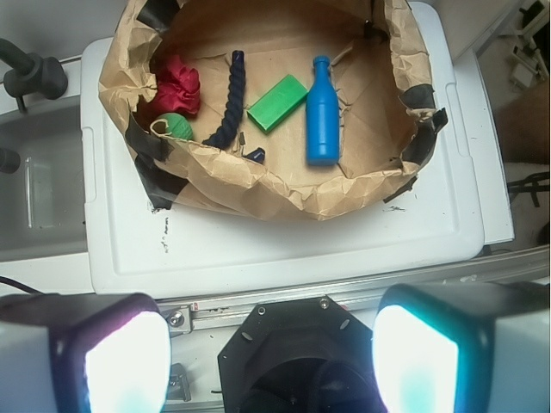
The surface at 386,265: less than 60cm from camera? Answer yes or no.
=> yes
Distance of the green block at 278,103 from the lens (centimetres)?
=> 28.5
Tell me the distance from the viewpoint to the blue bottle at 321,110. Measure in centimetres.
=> 27.3
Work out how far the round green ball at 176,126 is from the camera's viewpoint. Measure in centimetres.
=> 26.5
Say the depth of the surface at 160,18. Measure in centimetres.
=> 21.0
